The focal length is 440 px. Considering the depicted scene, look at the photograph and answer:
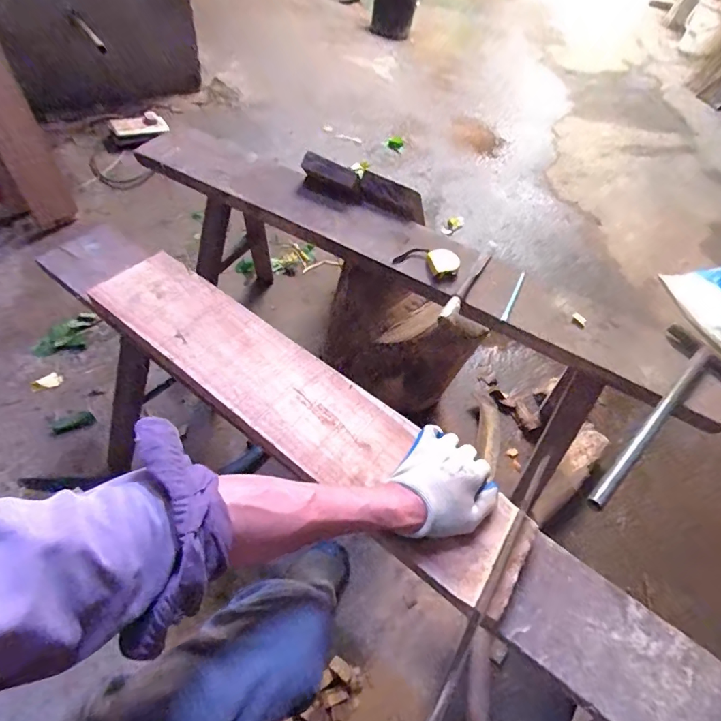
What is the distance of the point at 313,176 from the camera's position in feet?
3.027

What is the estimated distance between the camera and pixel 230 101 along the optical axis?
6.499 feet

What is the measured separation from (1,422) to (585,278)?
1.837 meters

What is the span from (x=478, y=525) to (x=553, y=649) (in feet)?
0.481

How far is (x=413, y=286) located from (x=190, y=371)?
43.9cm

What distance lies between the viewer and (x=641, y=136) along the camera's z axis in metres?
2.286

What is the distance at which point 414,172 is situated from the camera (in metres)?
1.969

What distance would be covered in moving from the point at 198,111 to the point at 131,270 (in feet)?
5.298

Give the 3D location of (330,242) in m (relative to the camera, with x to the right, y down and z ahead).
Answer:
(-0.059, -0.231, 0.869)

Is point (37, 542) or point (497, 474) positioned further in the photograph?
point (497, 474)

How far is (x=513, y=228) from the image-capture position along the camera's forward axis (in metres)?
1.751

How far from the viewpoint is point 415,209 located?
89.3 cm

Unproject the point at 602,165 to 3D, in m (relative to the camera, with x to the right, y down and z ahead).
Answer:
(1.176, -0.947, 2.162)

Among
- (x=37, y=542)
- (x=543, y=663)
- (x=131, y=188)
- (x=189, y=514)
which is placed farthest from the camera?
(x=131, y=188)

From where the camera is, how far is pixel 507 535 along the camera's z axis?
1.660 feet

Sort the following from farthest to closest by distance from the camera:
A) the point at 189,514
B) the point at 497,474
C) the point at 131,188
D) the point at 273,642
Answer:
1. the point at 131,188
2. the point at 497,474
3. the point at 273,642
4. the point at 189,514

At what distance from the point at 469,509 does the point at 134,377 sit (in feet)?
1.876

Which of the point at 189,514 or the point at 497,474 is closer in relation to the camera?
the point at 189,514

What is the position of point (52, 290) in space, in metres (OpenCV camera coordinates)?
(-0.869, -0.197, 1.255)

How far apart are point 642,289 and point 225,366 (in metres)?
1.631

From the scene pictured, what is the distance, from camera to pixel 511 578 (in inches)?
18.87

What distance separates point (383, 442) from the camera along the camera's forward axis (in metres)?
0.571

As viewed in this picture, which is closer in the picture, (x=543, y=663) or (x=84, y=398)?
(x=543, y=663)
